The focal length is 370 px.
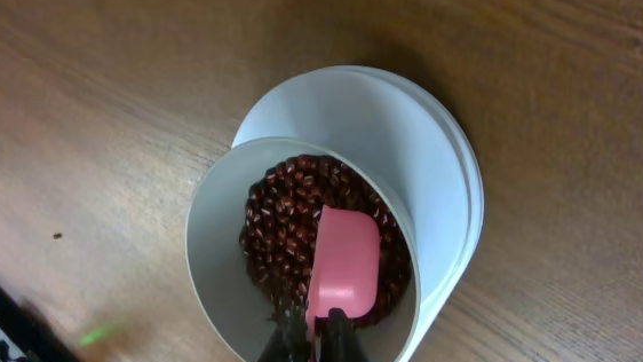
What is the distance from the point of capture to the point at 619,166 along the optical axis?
0.569 ft

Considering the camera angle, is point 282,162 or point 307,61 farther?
point 307,61

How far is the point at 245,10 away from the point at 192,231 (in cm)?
15.6

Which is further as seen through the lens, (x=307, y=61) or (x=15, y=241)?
(x=15, y=241)

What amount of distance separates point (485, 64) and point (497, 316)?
13.9cm

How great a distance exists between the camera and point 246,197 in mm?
176

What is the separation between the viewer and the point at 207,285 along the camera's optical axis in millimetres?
188

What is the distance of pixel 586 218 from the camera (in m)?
0.18

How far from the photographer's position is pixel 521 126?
0.19 meters

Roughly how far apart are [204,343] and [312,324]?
0.28 meters

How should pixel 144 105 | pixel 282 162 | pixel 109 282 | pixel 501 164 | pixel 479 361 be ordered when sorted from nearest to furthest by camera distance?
pixel 282 162, pixel 501 164, pixel 479 361, pixel 144 105, pixel 109 282

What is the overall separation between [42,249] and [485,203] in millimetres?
468

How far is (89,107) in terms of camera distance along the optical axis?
338mm

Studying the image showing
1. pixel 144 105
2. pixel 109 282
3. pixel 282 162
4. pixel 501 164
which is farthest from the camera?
pixel 109 282

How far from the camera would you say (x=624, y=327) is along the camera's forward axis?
0.18 meters

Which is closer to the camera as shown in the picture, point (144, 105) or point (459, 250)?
point (459, 250)

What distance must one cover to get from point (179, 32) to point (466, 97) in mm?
210

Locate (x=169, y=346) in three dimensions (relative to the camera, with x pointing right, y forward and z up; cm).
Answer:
(-14.4, 34.7, -15.7)

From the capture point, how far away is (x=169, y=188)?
31.0 cm

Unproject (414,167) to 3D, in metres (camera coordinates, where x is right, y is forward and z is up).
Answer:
(0.044, 0.175, 0.006)

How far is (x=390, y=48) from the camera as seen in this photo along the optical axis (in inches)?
8.32

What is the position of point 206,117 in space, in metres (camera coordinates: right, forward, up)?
(-0.086, 0.279, 0.047)

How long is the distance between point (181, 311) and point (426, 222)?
0.25m
